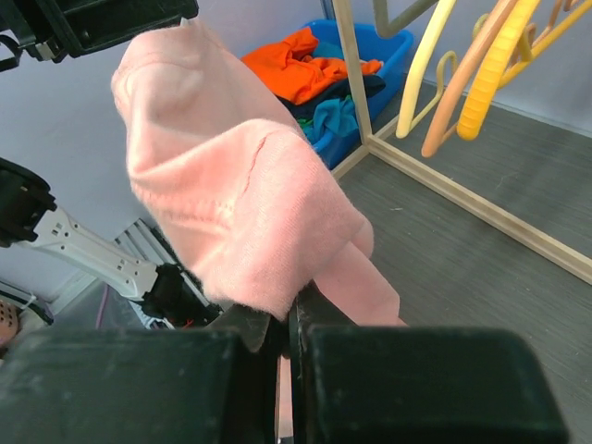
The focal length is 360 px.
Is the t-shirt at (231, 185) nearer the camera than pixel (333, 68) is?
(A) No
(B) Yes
(B) Yes

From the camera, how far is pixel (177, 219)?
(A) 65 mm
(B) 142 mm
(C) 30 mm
(B) 142 mm

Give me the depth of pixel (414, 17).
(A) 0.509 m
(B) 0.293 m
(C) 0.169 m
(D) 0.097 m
(B) 0.293 m

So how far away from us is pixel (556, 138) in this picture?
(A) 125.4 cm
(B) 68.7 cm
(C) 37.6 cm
(B) 68.7 cm

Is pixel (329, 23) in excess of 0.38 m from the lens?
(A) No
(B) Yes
(B) Yes

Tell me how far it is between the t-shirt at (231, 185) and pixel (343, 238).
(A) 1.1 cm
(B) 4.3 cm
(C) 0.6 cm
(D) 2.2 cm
(B) 4.3 cm

